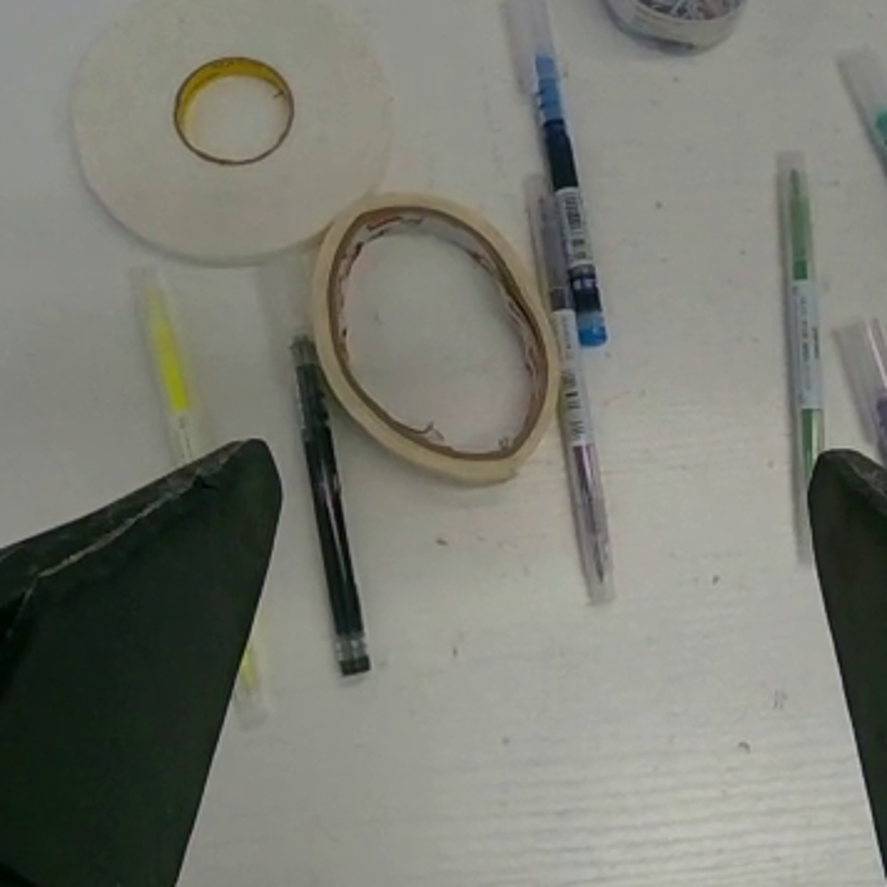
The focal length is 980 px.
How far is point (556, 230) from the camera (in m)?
0.355
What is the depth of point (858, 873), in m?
0.321
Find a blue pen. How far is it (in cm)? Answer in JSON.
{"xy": [524, 1], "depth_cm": 37.8}
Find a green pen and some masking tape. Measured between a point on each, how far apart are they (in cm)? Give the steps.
Green pen: pixel (796, 180), depth ≈ 37.1 cm
Masking tape: pixel (374, 218), depth ≈ 33.9 cm
Offset across the image ≈ 15.4 cm
Depth offset = 37.1 − 33.9 = 3.2 cm
Distance = √(offset across the image² + depth offset²) = √(15.4² + 3.2²) = 15.7 cm
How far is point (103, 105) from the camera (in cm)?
34.0
